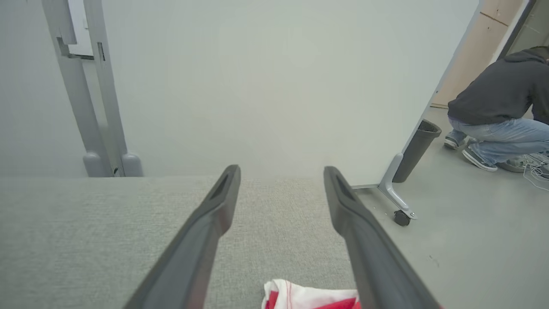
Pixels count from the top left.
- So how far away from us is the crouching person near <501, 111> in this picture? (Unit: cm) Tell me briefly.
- The camera sees the crouching person near <501, 111> at a depth of 118.5 cm.
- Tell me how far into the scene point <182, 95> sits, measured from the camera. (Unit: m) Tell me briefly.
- In this image, the depth of point <182, 95> is roughly 0.511 m.
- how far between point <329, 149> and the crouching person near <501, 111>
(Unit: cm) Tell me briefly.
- The straight-line distance between point <329, 149> and the crouching person near <501, 111> is 124.5 cm.
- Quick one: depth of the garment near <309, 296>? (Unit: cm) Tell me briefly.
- Looking through the camera, the garment near <309, 296> is about 18.6 cm away.
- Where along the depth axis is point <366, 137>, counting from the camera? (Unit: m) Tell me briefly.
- Point <366, 137> lies at roughly 0.775 m from the camera.
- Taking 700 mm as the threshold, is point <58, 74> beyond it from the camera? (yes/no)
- No
